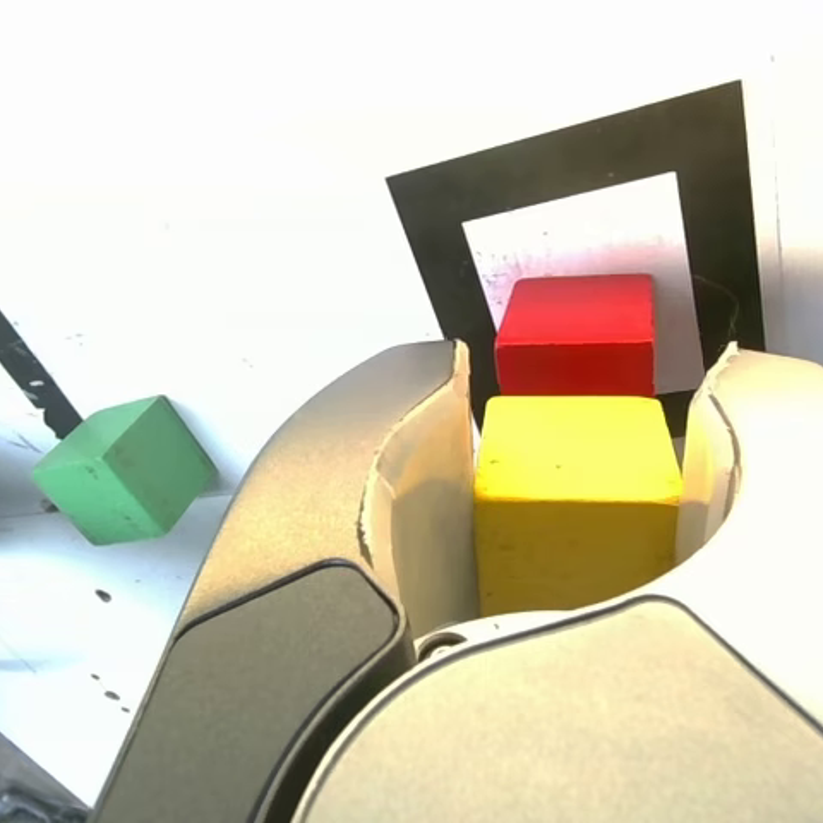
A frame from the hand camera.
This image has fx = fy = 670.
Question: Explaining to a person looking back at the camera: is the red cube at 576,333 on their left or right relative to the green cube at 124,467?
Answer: left

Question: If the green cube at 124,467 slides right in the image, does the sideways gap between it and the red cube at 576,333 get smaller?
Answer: yes

